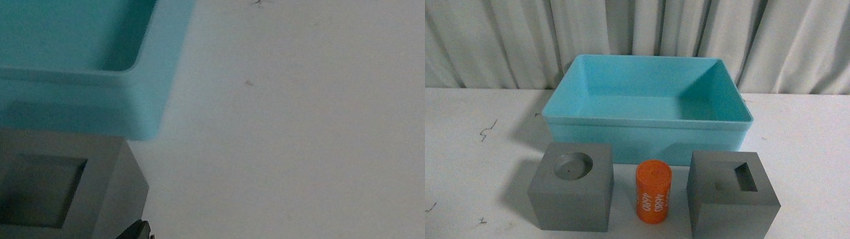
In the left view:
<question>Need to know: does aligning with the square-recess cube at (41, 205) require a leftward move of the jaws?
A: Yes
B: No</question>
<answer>A: Yes</answer>
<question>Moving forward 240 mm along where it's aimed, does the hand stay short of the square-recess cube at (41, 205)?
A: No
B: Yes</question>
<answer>A: No</answer>
